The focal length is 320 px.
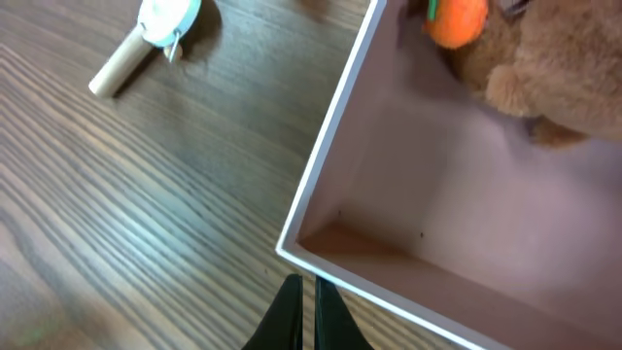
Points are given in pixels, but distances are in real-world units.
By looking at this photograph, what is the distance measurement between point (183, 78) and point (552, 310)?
0.240 metres

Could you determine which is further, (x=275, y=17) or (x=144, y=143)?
(x=144, y=143)

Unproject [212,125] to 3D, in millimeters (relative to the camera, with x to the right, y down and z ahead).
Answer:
(-62, -31, 205)

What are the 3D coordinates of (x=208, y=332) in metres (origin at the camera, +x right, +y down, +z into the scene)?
(-0.063, 0.101, 0.199)

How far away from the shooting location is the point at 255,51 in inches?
7.86

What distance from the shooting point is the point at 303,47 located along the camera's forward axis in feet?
0.629

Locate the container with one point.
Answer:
(328, 170)

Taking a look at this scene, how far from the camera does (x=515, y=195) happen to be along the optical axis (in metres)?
0.145

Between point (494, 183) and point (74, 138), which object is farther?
point (74, 138)

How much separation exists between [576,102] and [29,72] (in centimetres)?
34.9

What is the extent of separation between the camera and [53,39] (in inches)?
9.57

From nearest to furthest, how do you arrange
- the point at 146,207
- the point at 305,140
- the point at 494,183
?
the point at 494,183 → the point at 305,140 → the point at 146,207

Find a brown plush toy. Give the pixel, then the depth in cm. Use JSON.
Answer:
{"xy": [559, 58], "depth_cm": 10.7}

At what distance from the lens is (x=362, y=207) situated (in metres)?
0.164

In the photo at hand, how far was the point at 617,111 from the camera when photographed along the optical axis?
10.2 centimetres

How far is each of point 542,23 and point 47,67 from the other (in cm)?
31.7

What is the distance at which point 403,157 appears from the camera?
6.30 inches

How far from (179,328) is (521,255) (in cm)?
20.2

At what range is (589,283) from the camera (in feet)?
0.436
